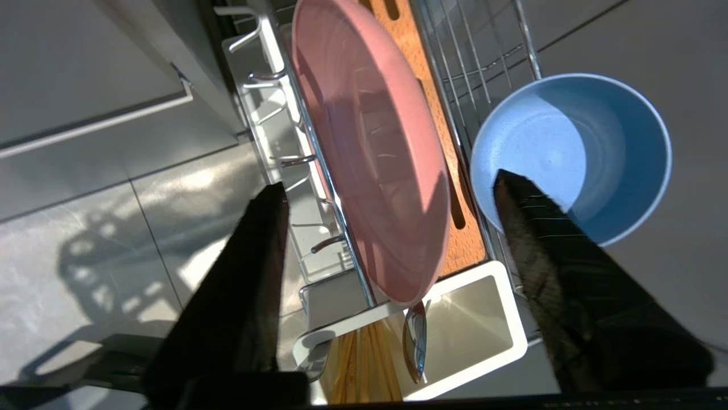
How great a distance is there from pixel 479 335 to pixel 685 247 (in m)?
0.213

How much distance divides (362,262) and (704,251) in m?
0.299

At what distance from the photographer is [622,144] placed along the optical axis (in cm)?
24.8

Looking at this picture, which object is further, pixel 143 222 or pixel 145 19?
pixel 143 222

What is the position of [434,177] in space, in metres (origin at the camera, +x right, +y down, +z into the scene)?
(0.031, -0.014, 0.164)

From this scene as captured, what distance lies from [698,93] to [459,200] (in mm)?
203

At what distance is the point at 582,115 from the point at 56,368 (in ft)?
3.519

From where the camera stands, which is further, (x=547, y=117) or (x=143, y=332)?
(x=143, y=332)

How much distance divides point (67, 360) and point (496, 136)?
99.4 cm

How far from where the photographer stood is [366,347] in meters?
0.275

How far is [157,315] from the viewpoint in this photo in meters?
0.803

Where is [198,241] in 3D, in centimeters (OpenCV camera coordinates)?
(-35.4, 6.9, 79.5)

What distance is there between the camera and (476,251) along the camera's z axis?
0.272 metres

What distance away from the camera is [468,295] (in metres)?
0.293

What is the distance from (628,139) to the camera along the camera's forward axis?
242 mm

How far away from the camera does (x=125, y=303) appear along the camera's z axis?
79.8 centimetres

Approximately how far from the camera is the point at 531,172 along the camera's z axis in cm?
28.3

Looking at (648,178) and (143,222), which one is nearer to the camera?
(648,178)

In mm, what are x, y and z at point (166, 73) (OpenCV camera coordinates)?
(-175, -121, 329)

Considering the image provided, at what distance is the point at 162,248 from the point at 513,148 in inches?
29.80

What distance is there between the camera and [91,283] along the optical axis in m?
0.791
